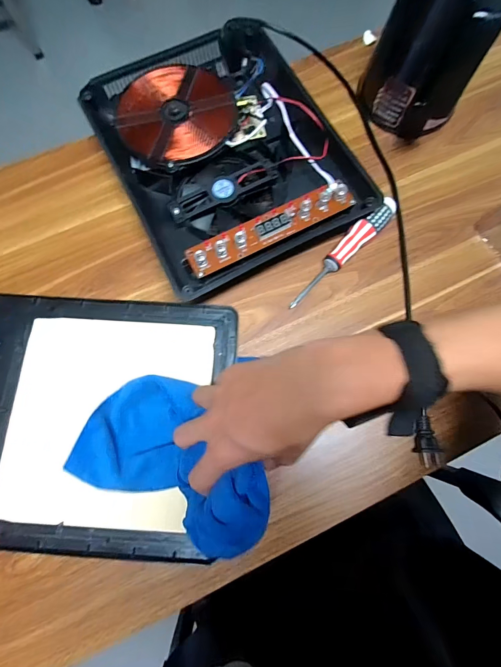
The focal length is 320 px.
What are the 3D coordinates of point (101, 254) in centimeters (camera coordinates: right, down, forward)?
(-19.8, -10.5, 42.9)

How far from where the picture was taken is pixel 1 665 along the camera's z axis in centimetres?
32.4

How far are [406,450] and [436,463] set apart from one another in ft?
0.104

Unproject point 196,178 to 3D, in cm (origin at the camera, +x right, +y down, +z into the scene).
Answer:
(-7.1, -20.5, 42.6)

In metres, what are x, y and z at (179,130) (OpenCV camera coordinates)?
(-0.093, -0.264, 0.418)

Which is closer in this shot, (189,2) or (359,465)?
(359,465)

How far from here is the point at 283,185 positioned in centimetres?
42.4

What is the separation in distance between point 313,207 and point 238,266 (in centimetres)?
11.7

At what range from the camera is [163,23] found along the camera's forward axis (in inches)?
66.29

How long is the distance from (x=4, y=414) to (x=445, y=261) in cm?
57.1

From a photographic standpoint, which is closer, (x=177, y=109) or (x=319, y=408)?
(x=319, y=408)

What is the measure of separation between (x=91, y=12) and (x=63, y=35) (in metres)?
0.203

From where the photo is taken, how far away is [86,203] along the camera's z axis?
0.450 meters

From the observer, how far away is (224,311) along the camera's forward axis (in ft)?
1.315

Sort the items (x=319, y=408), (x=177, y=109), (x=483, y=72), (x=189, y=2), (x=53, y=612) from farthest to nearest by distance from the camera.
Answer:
(x=189, y=2) → (x=483, y=72) → (x=177, y=109) → (x=53, y=612) → (x=319, y=408)

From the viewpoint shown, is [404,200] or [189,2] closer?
[404,200]

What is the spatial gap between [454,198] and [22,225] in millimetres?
602

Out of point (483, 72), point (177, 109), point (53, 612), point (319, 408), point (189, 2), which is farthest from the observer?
point (189, 2)

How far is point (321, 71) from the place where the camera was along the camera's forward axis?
0.504m

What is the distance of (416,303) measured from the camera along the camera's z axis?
40.6 cm

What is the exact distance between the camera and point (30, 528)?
340 mm

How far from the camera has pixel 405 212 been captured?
451mm

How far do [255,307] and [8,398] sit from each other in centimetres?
31.0
